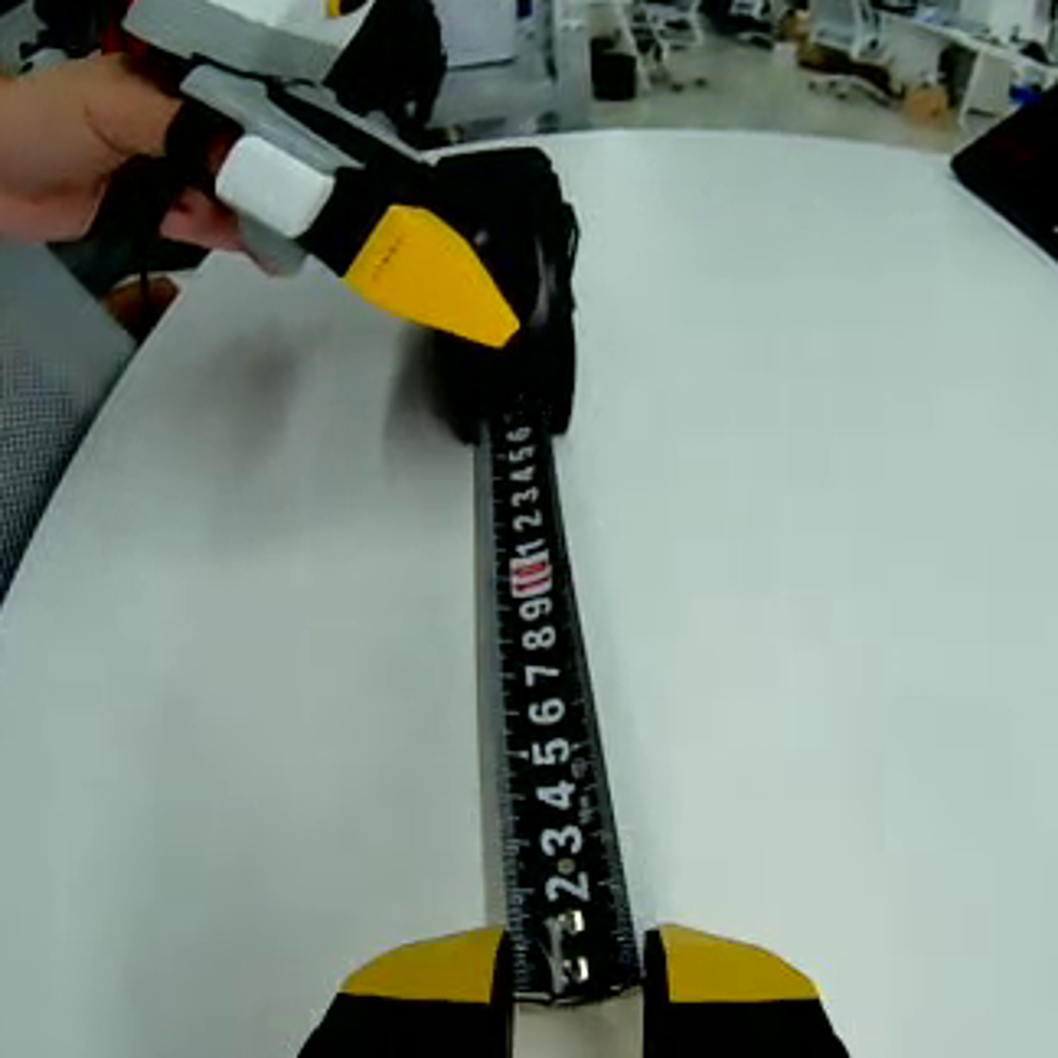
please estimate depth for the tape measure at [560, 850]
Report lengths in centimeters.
Approximately 13.0 centimeters
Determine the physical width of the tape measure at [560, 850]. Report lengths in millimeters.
Approximately 24 millimeters
